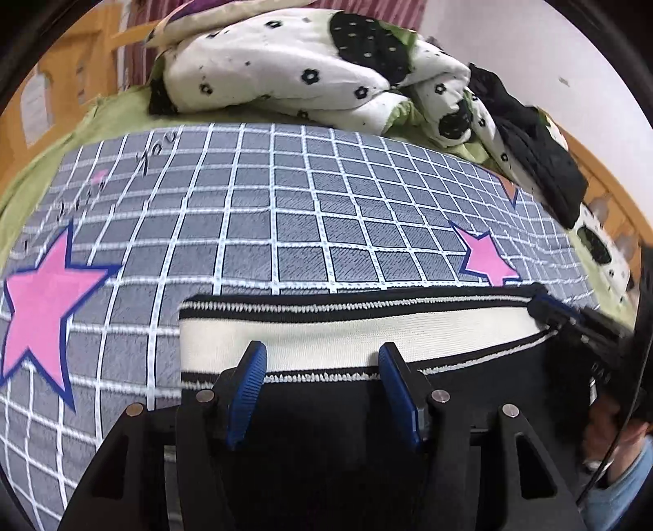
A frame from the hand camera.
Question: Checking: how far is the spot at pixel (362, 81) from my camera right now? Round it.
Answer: 30 cm

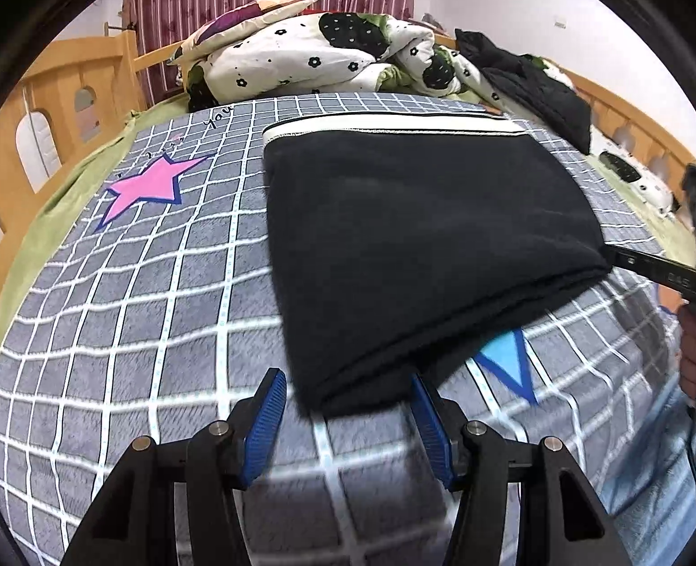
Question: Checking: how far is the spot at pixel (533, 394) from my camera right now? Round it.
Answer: 11 cm

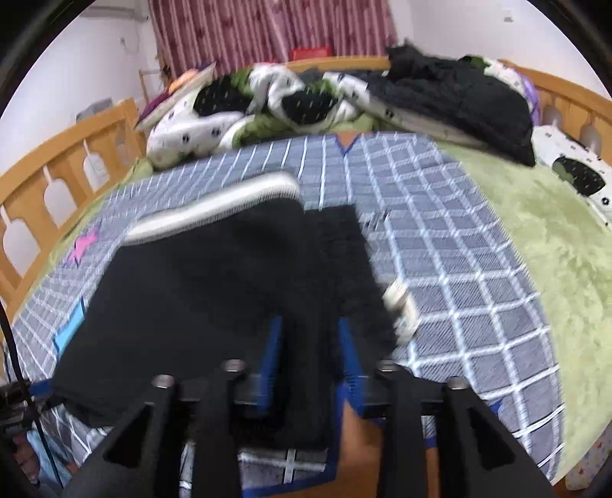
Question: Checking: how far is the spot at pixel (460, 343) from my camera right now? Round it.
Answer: 15 cm

